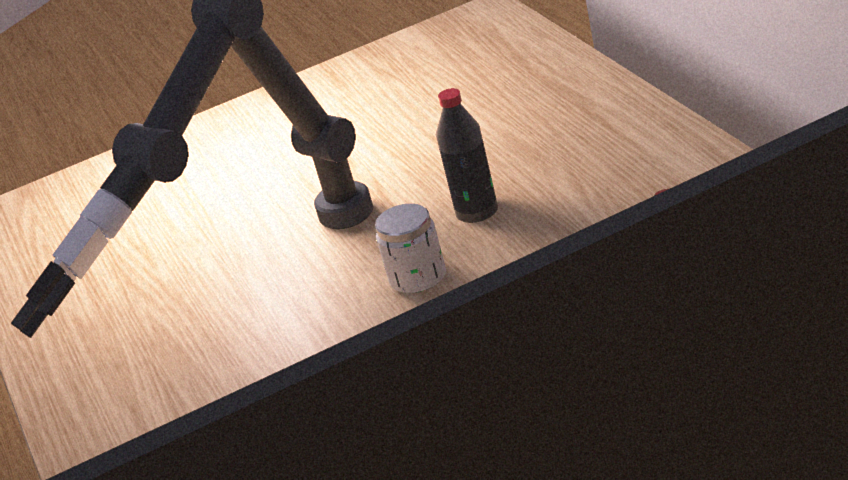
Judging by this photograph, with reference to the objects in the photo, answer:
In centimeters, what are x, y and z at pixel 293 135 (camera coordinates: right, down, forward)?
(-18.3, -14.6, 204.3)

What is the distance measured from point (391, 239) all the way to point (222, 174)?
518 mm

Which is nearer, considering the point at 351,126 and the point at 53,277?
the point at 53,277

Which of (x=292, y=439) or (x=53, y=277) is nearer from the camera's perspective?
(x=292, y=439)

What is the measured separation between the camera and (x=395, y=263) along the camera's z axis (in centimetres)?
189.5

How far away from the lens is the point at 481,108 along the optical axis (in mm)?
2295

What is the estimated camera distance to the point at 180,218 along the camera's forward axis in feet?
7.280

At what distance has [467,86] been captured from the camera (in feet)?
7.759

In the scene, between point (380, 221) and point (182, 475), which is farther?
point (380, 221)

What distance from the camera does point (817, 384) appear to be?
117.7cm

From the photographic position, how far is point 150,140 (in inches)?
67.82

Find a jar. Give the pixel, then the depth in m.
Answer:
[410, 248], 1.877 m

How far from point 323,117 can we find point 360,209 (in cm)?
15.3

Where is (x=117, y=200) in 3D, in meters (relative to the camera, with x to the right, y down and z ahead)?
(-0.362, -0.047, 1.720)

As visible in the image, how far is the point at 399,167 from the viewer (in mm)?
2201

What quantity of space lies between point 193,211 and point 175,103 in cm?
48.0

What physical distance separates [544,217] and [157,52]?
274.2cm

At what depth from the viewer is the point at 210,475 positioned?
0.958m
